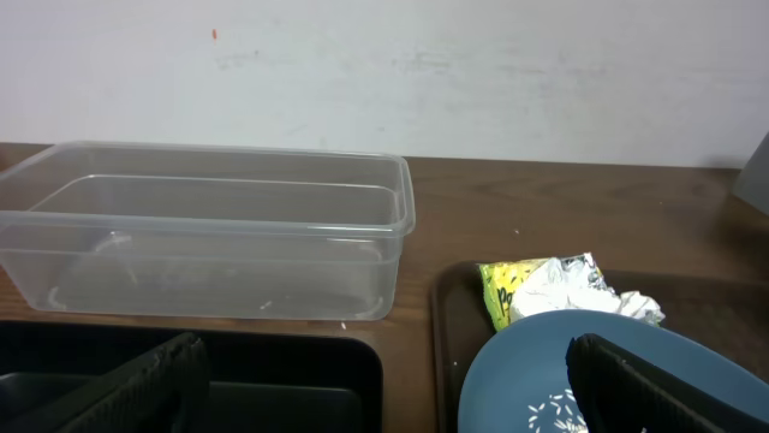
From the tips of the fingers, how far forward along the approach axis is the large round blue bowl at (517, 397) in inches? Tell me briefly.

Around 4.2 inches forward.

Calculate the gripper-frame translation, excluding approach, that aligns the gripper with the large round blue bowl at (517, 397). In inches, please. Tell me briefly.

Approximately 3.4 inches right and 5.7 inches down.

